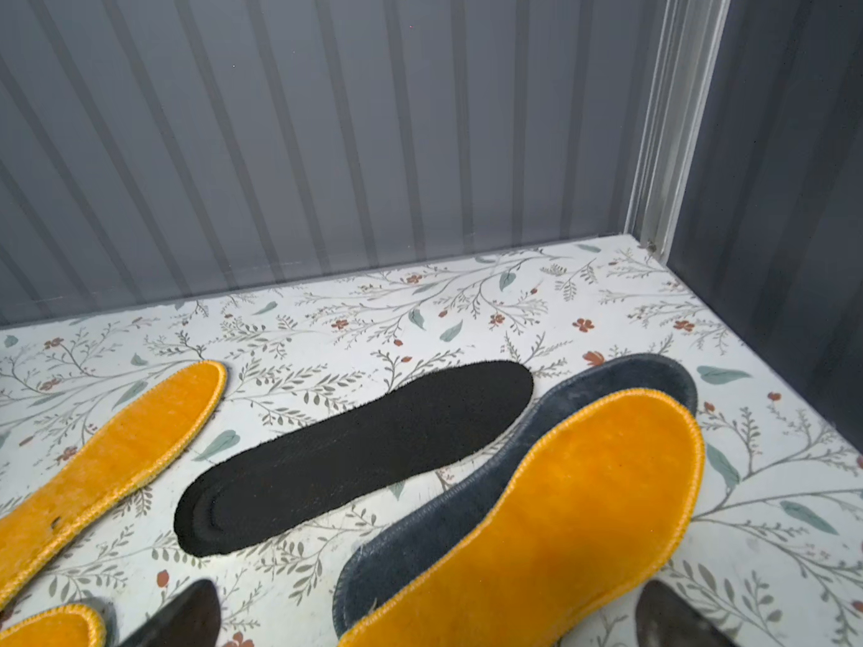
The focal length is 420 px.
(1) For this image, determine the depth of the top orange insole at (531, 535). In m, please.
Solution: 0.206
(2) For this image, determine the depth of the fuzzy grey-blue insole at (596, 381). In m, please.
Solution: 0.288
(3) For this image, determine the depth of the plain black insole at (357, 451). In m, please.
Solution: 0.266
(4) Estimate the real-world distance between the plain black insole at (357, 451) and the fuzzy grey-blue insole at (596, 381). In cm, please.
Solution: 16.7
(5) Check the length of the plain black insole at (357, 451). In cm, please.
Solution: 23.5
